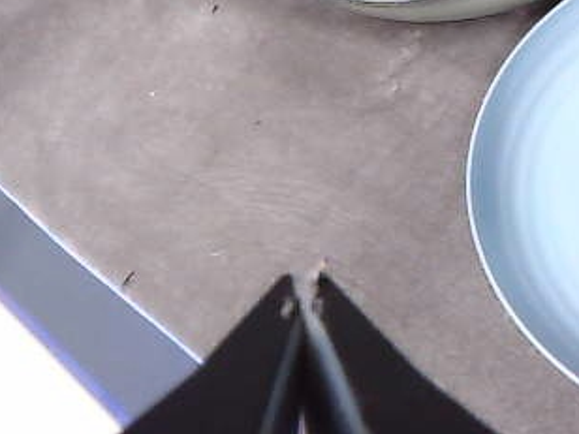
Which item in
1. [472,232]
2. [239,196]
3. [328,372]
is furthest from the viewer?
[239,196]

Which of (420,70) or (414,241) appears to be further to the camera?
(420,70)

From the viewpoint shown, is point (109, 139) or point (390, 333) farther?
point (109, 139)

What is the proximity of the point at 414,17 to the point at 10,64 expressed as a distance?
27.3cm

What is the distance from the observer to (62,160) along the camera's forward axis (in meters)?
0.473

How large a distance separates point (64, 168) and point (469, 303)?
9.46 inches

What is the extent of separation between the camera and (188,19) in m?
0.472

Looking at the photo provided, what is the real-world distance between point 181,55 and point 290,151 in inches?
3.94

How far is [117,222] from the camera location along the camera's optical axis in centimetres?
44.0

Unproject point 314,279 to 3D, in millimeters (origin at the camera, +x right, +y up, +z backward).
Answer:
(11, -27, -379)

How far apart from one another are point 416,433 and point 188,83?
38.5cm

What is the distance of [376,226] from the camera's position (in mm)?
376

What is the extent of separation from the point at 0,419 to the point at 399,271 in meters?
0.210

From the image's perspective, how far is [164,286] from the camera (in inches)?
16.24

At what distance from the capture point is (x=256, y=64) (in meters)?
0.440

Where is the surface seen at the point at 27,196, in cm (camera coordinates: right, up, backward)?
(-14.5, 1.2, -47.4)

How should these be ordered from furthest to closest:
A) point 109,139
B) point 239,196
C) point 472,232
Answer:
1. point 109,139
2. point 239,196
3. point 472,232

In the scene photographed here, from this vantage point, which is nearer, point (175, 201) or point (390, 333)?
point (390, 333)

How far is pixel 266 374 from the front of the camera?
3.87 inches

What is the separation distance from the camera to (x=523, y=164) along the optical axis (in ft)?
1.146

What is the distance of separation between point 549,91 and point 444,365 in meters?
0.123

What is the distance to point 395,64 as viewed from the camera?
40.3 centimetres

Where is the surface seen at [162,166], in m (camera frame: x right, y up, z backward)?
(-0.066, 0.026, -0.441)
